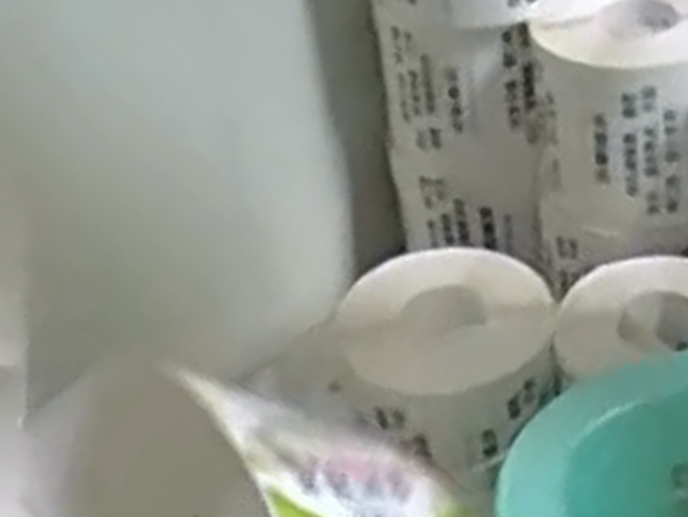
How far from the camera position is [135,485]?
1.529 feet

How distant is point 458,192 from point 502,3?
0.079m

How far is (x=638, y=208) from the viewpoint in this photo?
0.448 m

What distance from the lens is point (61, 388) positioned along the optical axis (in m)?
0.465

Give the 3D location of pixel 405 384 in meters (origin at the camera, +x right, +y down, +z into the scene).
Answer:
(0.018, 0.037, 0.416)

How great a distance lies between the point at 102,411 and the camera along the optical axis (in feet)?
1.538

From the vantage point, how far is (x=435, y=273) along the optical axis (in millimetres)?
446

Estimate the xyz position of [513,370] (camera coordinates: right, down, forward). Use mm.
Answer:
(50, 33, 415)

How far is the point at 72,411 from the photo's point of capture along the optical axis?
46.4cm

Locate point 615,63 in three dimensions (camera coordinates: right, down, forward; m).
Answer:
(0.083, -0.060, 0.422)

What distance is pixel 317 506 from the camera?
13.34 inches

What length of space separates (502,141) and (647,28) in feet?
0.235

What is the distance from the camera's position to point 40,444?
1.501 ft

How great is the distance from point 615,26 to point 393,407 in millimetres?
139

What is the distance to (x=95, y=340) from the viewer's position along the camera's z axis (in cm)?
47.4
